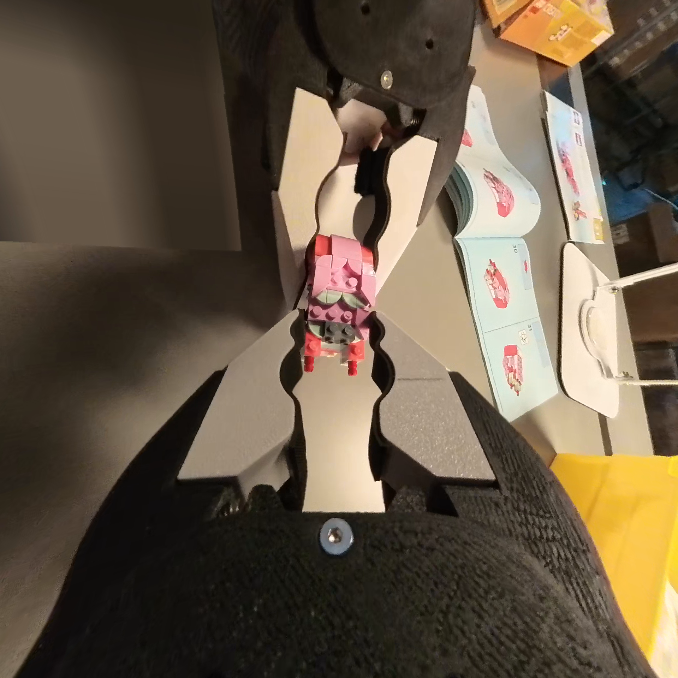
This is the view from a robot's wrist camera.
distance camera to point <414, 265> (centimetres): 25.7
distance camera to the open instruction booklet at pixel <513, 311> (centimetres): 32.4
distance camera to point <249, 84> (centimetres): 20.1
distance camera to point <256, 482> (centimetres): 6.5
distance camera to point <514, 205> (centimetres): 30.0
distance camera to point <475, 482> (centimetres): 6.3
